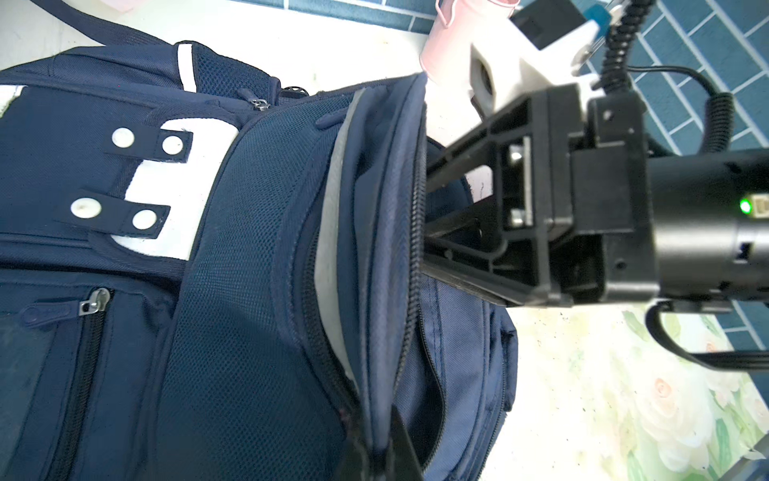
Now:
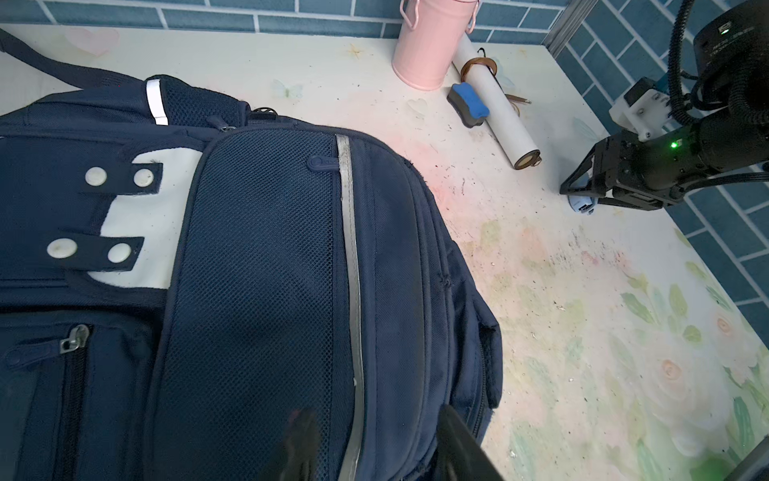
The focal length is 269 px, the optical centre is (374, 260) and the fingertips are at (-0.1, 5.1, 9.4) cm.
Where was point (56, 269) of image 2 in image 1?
[79, 229]
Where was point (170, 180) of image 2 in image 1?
[200, 151]
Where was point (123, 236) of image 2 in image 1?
[148, 203]
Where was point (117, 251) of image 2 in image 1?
[142, 217]
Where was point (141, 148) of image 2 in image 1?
[172, 114]
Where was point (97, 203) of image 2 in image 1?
[123, 166]
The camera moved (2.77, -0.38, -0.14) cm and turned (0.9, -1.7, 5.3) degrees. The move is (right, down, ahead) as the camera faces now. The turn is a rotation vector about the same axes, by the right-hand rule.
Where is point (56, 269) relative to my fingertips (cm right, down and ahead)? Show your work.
Match in image 1: (79, 229)
Lens distortion: small
With the camera's turn undone = (79, 229) rotated by (-0.9, 1.7, -5.3) degrees = (95, 260)
Shift in x = 95 - 56 = 39 px
Pixels from centre = 95 - 374 = -279 px
Depth = (focal length * move right - pixels from centre * move ahead) / shift = (269 * 2.77 - (-279) * (-0.14)) / 39 = (745.13 - 39.06) / 39 = 706.07 / 39 = 18.1 cm
Right of the camera: about -21.4 cm
Down from the camera: about 0.4 cm
From the fingertips = (right, down, depth) - fingertips = (-21.4, 0.4, 18.1) - (-0.1, 5.1, 9.4) = (-21.3, -4.7, 8.7) cm
Between the fingers? no
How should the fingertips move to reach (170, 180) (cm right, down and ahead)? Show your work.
Match in image 1: (200, 151)
Lens distortion: small
With the camera's turn undone = (200, 151) rotated by (-0.9, 1.7, -5.3) degrees = (203, 174)
Shift in x = 203 - 170 = 33 px
Pixels from centre = 203 - 374 = -171 px
Depth = (focal length * move right - pixels from centre * move ahead) / shift = (269 * 2.77 - (-171) * (-0.14)) / 33 = (745.13 - 23.94) / 33 = 721.19 / 33 = 21.9 cm
Right of the camera: about -16.6 cm
Down from the camera: about -6.1 cm
From the fingertips = (right, down, depth) - fingertips = (-16.6, -6.1, 21.9) - (-0.1, 5.1, 9.4) = (-16.5, -11.2, 12.5) cm
Between the fingers? no
